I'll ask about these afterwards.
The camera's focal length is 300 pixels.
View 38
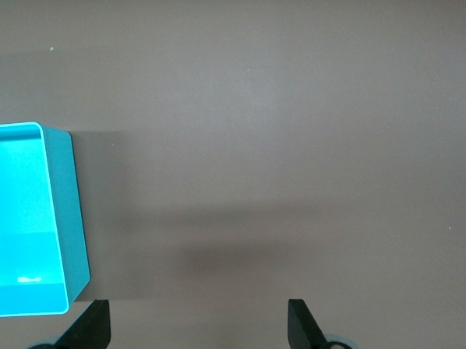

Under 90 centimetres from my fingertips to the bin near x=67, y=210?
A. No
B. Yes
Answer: B
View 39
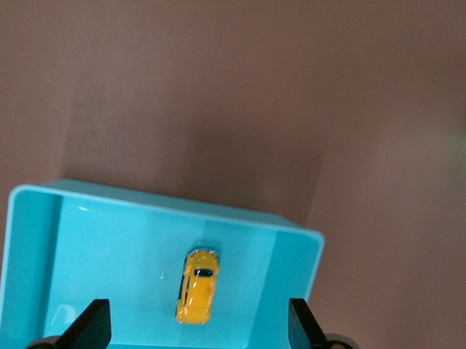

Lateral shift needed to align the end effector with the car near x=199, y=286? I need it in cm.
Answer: Left 1.6 centimetres.
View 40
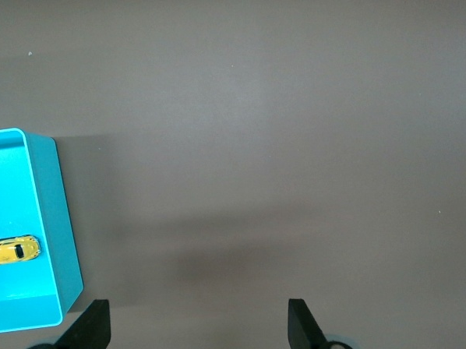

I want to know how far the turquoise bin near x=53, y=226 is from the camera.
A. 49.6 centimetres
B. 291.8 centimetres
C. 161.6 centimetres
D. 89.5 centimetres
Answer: A
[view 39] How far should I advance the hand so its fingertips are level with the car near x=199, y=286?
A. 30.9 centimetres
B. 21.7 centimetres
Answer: B
